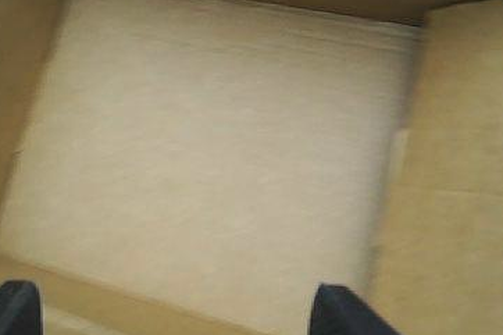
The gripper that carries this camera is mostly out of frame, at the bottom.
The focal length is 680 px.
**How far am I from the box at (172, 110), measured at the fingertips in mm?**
about 277 mm

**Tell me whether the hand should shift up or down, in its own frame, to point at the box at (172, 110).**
down

